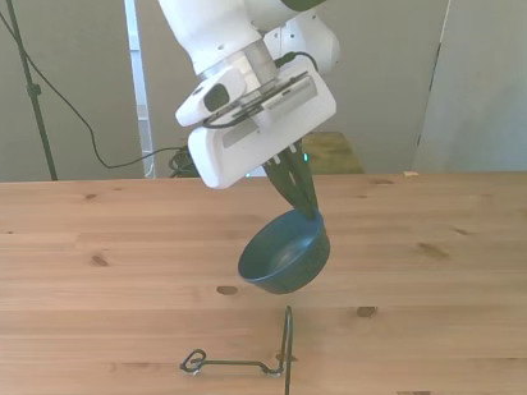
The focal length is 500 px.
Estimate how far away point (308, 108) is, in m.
0.613
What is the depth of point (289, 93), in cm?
60.5
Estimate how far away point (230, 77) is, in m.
0.549
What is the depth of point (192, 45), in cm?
56.2
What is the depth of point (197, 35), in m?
0.551
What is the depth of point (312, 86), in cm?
61.6
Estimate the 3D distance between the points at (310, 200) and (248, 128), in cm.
12.0
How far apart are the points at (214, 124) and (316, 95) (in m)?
0.150
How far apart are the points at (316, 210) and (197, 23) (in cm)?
26.0
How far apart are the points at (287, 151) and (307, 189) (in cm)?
5.4
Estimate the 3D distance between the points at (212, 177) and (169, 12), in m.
0.188
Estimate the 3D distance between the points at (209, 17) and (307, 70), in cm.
14.6
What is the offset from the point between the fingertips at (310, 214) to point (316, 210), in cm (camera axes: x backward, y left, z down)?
0.9, -0.6, -0.5
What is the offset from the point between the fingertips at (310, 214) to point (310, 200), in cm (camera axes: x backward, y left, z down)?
1.2, 0.3, -1.7
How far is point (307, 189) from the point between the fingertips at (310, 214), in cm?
3.3
